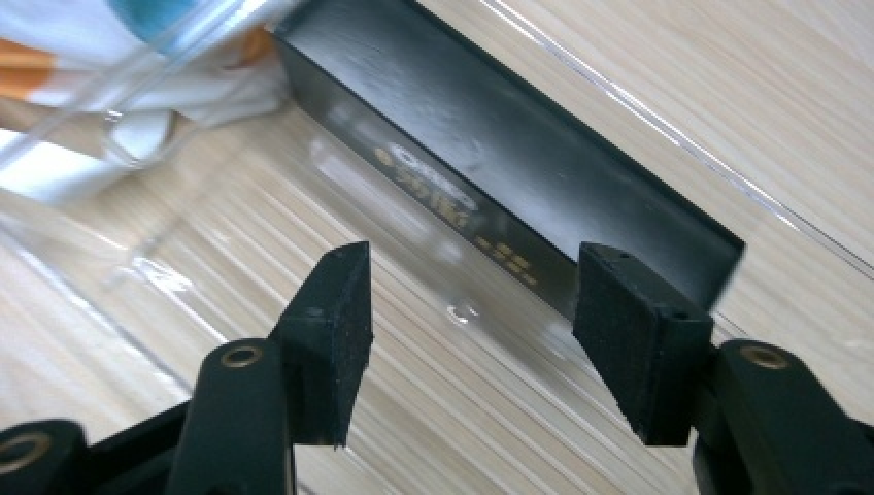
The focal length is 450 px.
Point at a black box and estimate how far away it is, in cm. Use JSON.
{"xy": [514, 172], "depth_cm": 15.8}
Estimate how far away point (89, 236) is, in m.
0.193
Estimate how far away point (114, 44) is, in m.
0.153
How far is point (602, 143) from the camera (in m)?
0.164
